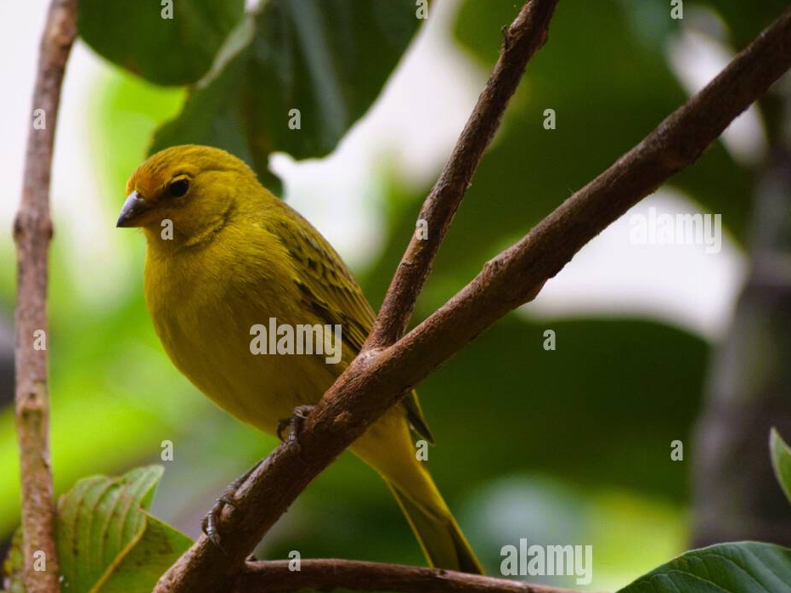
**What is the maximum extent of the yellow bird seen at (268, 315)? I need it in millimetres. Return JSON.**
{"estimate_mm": 140}

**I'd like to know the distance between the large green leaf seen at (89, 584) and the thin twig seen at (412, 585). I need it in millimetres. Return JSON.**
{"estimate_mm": 79}

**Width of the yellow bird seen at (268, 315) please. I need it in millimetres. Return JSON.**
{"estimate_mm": 52}

